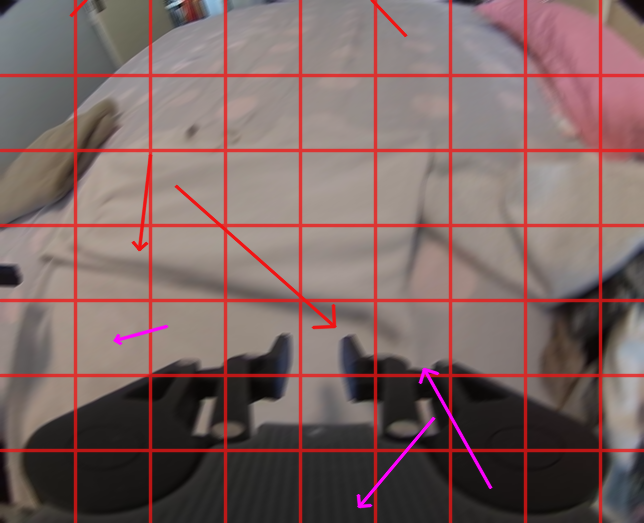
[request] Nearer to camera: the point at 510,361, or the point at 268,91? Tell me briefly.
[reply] It looks like the point at 510,361 is nearer.
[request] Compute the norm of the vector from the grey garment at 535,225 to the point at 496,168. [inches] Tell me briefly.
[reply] Looks like 4.1 in.
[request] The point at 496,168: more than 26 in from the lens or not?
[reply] No
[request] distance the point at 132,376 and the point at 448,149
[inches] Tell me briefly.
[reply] Estimated: 17.3 in.
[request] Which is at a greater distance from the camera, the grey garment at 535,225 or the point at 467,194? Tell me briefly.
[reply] The point at 467,194 is more distant.
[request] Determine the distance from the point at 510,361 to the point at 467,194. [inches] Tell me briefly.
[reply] Looks like 7.2 in.
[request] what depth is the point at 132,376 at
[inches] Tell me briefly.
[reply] The depth is 10.2 in.
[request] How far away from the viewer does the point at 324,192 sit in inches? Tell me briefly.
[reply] The camera is 12.7 in from the point at 324,192.
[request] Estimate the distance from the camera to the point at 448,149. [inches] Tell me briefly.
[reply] That's 12.4 in.
